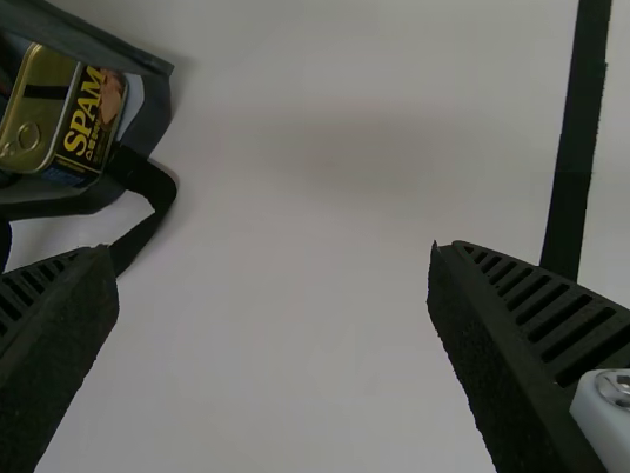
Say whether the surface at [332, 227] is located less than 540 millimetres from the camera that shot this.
yep

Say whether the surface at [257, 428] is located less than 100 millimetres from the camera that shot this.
nope

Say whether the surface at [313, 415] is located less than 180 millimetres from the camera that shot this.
nope

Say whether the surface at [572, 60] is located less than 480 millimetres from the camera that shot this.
yep

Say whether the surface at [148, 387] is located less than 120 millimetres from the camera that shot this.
nope

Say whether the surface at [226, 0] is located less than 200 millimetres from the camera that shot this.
nope

